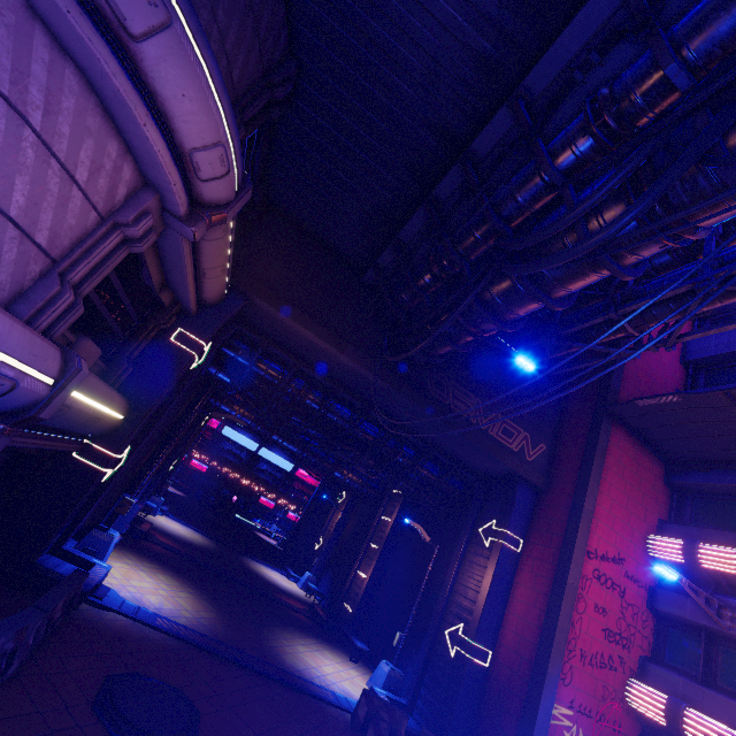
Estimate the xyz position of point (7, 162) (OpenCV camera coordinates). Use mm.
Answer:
(-4447, -2532, 4539)

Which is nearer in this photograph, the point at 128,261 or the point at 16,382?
the point at 16,382

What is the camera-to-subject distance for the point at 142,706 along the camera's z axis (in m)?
6.82

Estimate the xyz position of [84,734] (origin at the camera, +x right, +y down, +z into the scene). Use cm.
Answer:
(-445, 575, 577)

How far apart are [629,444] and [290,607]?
17.7 metres

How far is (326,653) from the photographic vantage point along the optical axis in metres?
15.4

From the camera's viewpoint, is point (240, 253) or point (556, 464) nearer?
point (240, 253)

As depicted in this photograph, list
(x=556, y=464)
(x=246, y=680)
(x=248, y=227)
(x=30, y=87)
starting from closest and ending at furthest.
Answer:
1. (x=30, y=87)
2. (x=246, y=680)
3. (x=248, y=227)
4. (x=556, y=464)

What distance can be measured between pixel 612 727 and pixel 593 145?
52.4 ft

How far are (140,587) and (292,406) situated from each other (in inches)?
321

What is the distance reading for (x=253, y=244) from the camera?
40.9ft

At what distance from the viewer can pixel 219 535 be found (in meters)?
28.8

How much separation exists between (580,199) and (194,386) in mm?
16508

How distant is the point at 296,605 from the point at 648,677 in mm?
15914

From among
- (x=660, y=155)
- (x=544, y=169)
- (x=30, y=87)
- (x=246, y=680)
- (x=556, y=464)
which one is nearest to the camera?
(x=30, y=87)

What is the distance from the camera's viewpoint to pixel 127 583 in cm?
1177

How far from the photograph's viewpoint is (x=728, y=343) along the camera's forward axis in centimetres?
1578

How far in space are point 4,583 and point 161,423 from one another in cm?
746

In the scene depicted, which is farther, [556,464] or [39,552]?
[556,464]

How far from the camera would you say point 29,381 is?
16.3ft

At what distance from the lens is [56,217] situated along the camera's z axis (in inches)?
208

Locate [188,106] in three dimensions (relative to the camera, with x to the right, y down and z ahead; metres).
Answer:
(-2.67, -3.88, 5.45)

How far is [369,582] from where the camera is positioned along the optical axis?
20.0m
